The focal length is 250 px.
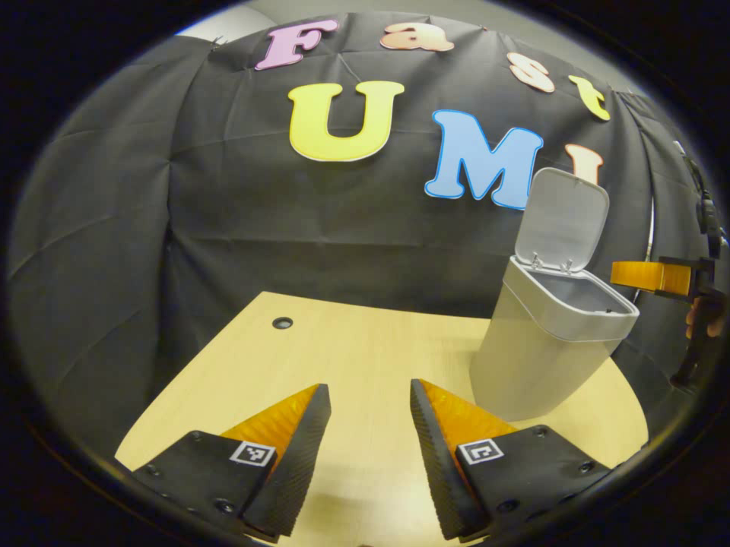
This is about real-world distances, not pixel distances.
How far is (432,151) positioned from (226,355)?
85.4 cm

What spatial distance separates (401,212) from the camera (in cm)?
69.8

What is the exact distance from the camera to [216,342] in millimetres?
557

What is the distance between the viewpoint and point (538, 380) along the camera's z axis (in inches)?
10.83

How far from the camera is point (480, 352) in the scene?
48.9 cm

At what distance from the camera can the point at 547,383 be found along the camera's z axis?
272 mm

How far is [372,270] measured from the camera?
0.773m

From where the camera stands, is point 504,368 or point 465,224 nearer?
point 504,368

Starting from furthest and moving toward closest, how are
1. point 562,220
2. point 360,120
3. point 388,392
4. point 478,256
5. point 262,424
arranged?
point 478,256, point 360,120, point 388,392, point 562,220, point 262,424

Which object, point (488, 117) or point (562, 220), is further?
point (488, 117)

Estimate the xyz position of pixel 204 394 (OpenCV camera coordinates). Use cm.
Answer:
(-35.6, 30.0, 38.6)

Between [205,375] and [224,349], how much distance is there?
0.358ft

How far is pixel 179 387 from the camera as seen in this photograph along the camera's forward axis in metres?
0.382

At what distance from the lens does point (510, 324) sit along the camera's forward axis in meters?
0.362

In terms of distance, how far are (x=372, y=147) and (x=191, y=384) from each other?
852mm

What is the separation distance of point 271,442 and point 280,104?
0.878 m

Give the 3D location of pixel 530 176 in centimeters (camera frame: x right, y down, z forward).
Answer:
(52.7, -35.7, 58.9)

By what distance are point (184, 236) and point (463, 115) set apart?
1086 millimetres

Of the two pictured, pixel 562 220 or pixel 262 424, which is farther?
pixel 562 220

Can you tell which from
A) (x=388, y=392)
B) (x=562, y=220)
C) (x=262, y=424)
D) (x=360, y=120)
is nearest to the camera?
(x=262, y=424)

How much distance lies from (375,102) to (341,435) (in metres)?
0.952

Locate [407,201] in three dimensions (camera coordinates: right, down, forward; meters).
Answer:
(0.125, -0.242, 0.685)

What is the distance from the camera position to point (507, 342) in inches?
14.31
